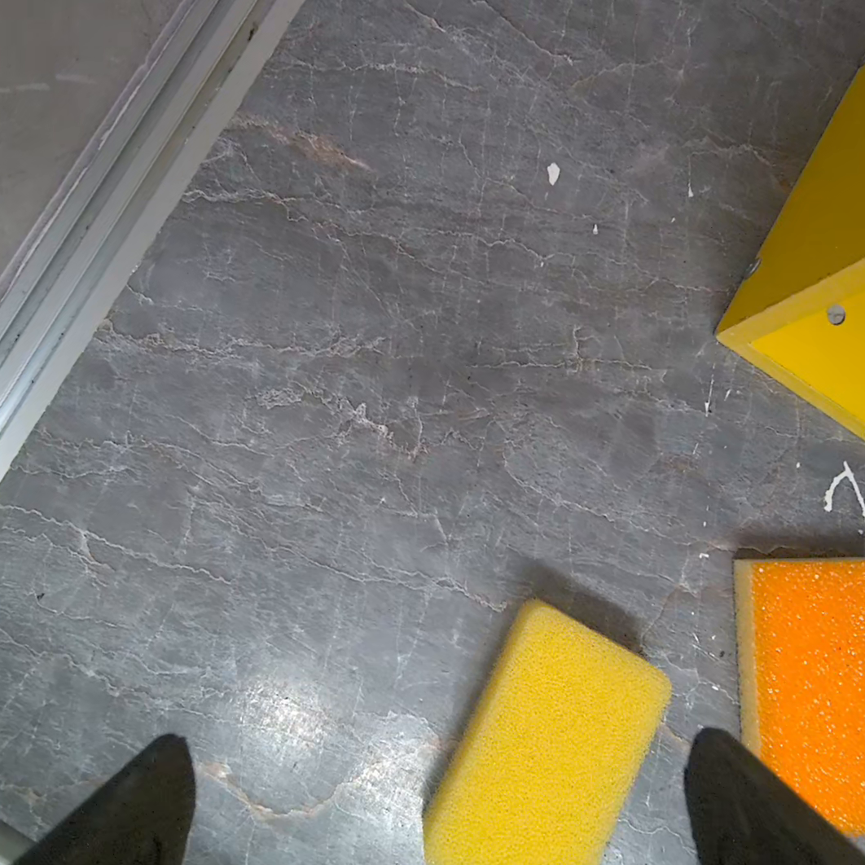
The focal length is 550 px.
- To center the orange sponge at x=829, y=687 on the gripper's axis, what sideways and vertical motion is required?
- Right by 177 mm, down by 110 mm.
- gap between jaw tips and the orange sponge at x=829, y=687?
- 238 mm.
